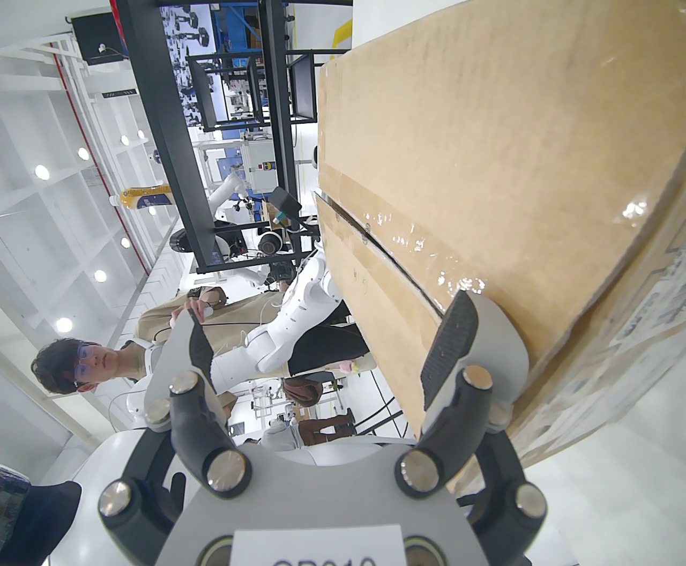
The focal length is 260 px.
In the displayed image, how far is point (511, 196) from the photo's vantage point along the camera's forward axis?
0.281 ft

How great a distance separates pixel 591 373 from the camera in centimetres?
9.5

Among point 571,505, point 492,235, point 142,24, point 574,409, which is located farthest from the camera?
point 142,24

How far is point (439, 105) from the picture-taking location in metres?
0.113

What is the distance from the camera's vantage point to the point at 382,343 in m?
0.232

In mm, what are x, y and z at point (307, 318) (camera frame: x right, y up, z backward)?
(-68, -78, -584)

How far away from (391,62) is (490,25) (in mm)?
73

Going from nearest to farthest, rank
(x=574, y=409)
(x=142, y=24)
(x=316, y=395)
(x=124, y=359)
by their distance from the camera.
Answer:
(x=574, y=409) → (x=142, y=24) → (x=124, y=359) → (x=316, y=395)

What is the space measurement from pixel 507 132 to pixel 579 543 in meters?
0.385

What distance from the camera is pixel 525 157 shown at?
3.22 inches

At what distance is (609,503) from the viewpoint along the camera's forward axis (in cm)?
19.8

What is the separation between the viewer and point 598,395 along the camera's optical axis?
121 mm

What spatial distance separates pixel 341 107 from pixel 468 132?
0.526 feet

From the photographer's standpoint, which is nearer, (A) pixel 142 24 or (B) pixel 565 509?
(B) pixel 565 509

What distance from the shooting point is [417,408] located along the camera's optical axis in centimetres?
19.2

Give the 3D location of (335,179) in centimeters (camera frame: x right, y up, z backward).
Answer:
(-0.3, 11.0, -27.1)

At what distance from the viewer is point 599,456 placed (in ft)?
0.671

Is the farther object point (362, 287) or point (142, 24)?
point (142, 24)

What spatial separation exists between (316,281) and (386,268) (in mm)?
342

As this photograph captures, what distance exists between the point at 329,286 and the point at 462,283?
1.346 ft

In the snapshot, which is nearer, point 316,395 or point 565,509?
point 565,509

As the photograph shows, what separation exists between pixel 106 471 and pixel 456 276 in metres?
0.581

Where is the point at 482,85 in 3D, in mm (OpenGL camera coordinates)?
(54, 75, -91)
